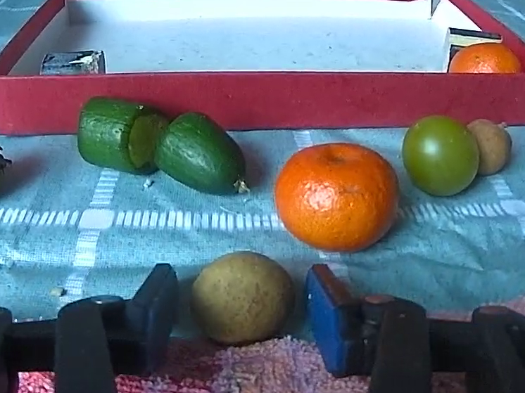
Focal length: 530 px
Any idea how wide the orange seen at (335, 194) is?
4.4 cm
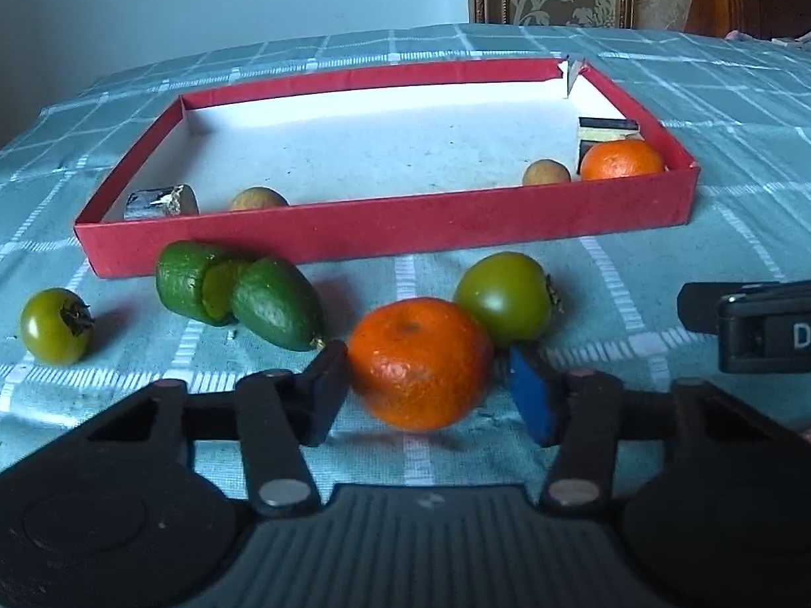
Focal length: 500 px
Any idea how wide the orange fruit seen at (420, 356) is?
4.1 cm
